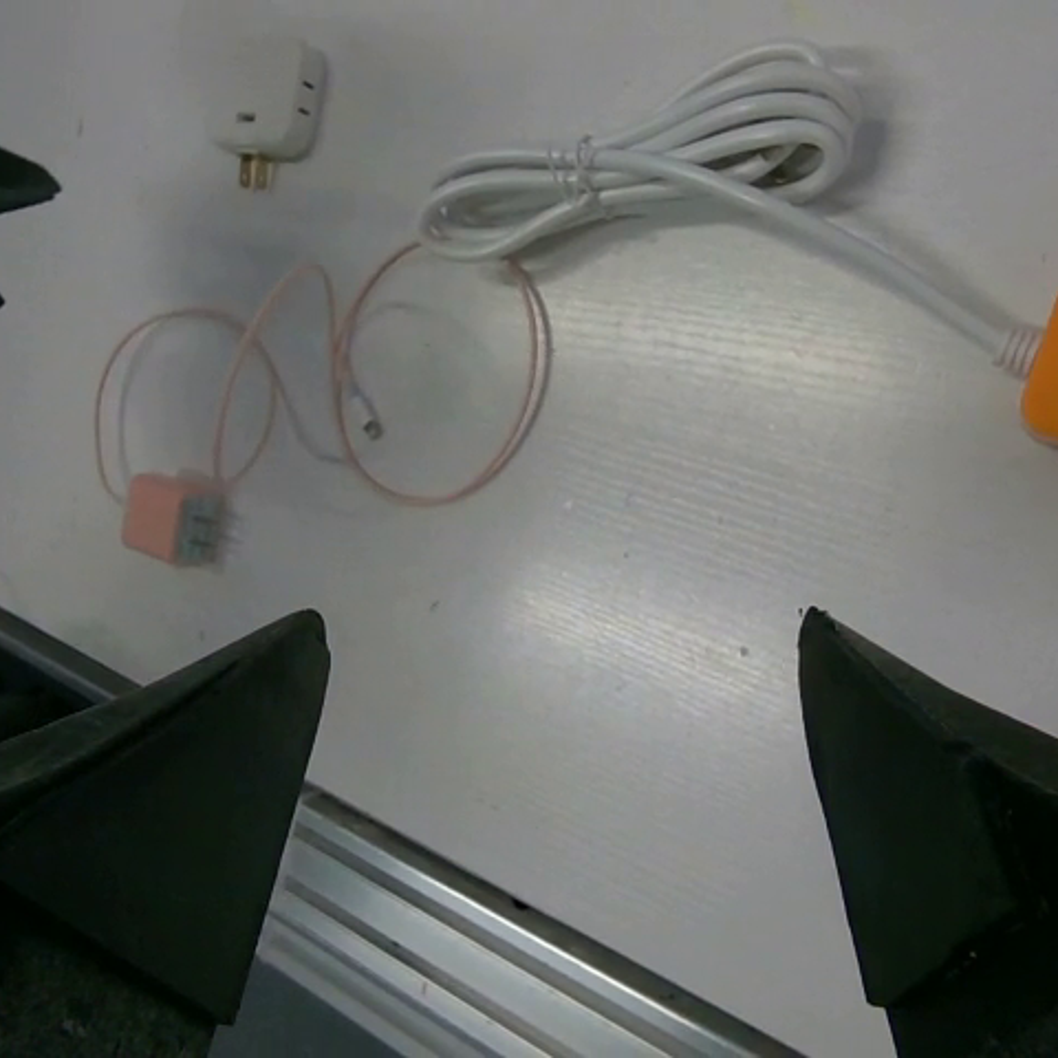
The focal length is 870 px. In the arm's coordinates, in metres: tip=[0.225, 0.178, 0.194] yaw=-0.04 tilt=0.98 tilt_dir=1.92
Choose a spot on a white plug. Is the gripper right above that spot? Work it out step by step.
White plug: at (270, 87)
Spot straight below the gripper: (835, 578)
Offset right in the picture ~ -0.272 m
Offset up in the picture ~ 0.236 m
Picture right, in the arm's axes = (cos(yaw), sin(yaw)) = (cos(-0.04), sin(-0.04)) = (0.999, -0.040)
Picture up, in the arm's axes = (-sin(yaw), cos(yaw)) = (0.040, 0.999)
Move = offset right * picture right + offset up * picture up = -0.272 * (0.999, -0.040) + 0.236 * (0.040, 0.999) = (-0.262, 0.247) m
Goal = tip + move = (0.225, 0.178) + (-0.262, 0.247) = (-0.037, 0.425) m
Length of the move = sqrt((-0.262)**2 + 0.247**2) = 0.360 m
Lined up (within 0.02 m)? 0.360 >= 0.02, so no
